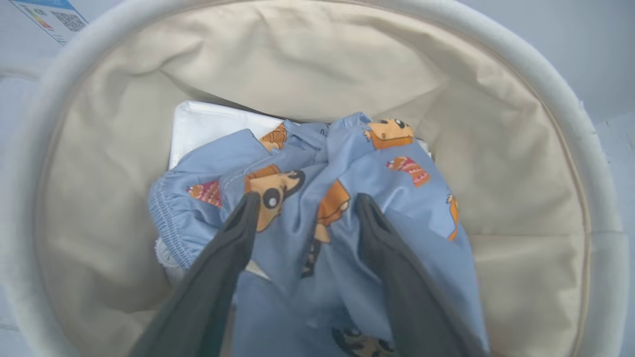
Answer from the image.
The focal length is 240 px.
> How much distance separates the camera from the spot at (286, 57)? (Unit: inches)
7.0 in
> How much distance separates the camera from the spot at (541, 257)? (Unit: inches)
5.6 in
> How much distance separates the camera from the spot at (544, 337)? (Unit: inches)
5.1 in
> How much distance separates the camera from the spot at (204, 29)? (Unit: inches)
6.0 in
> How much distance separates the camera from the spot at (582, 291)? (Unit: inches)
4.9 in
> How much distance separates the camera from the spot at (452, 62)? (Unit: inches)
6.0 in
